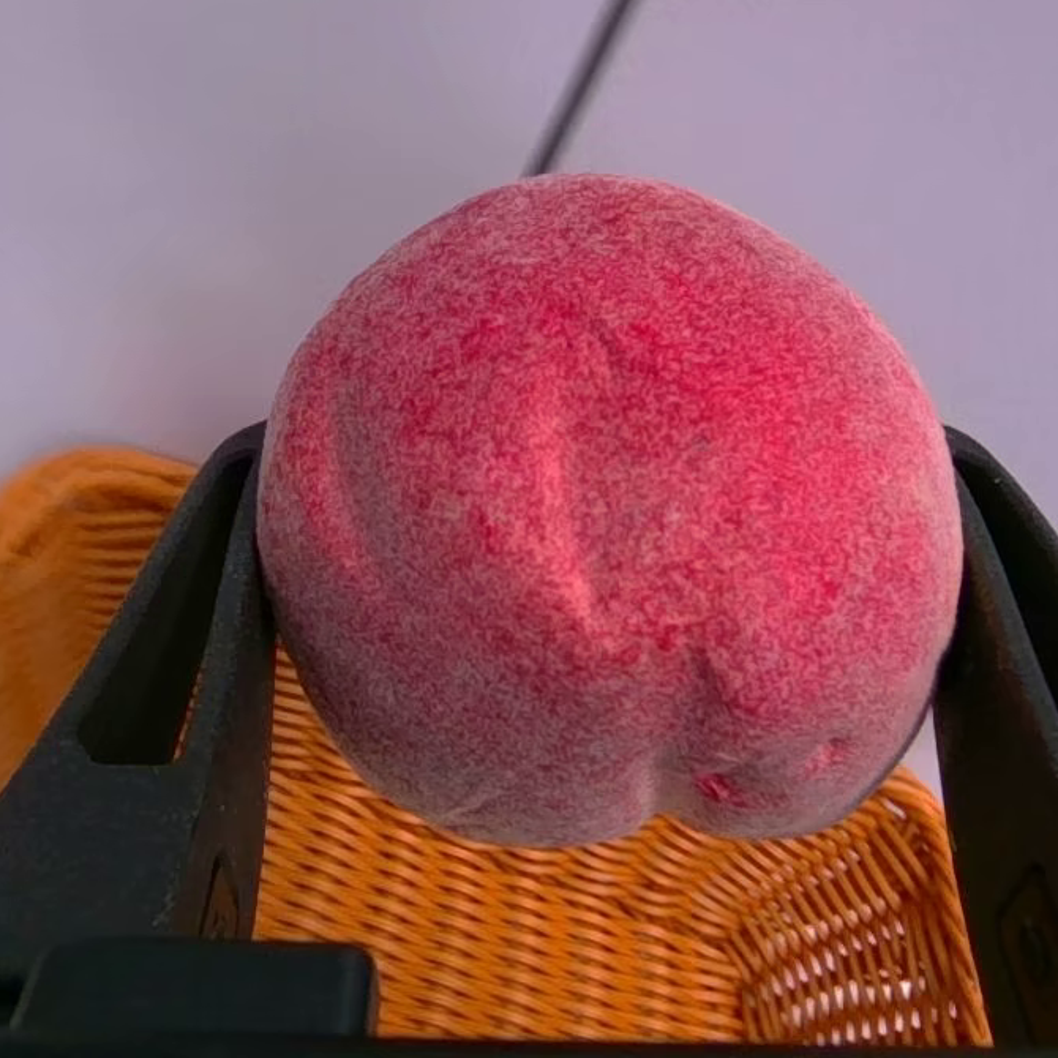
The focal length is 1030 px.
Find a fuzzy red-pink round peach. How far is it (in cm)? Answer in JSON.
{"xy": [611, 510], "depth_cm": 8.2}
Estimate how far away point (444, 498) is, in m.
0.08
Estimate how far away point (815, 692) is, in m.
0.08
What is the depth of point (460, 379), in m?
0.09
